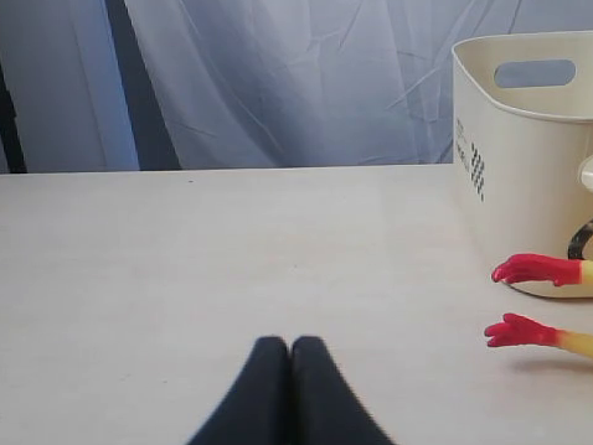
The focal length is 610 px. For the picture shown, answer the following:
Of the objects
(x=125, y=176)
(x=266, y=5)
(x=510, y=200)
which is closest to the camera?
(x=510, y=200)

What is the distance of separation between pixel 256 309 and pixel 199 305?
0.152 feet

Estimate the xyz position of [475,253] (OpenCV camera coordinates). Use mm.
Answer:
(150, 26, 516)

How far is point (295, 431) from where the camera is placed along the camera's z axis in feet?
0.321

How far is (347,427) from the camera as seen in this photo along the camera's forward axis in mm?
84

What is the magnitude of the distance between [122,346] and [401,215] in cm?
28.5

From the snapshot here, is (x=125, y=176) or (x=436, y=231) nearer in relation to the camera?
(x=436, y=231)

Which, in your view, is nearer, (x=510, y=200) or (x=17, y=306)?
(x=510, y=200)

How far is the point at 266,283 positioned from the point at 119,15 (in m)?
0.665

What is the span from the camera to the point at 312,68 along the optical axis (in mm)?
825

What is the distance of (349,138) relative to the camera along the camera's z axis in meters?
0.862

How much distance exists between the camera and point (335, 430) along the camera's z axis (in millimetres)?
83

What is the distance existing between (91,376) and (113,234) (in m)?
0.200

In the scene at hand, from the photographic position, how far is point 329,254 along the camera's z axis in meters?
0.531

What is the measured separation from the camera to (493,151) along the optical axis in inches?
16.44

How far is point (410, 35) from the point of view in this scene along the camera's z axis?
76.6 cm

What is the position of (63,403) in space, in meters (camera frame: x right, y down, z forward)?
(-0.149, 0.116, 0.393)

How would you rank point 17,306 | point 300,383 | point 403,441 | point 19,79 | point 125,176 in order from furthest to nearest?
1. point 19,79
2. point 125,176
3. point 17,306
4. point 403,441
5. point 300,383

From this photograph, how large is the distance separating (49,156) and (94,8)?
0.302 metres

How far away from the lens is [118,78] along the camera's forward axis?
104.2 centimetres

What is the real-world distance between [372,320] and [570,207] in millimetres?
156

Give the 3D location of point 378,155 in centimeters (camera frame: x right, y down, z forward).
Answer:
(11.6, -9.4, 86.1)

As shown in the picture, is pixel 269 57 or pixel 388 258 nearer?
pixel 388 258
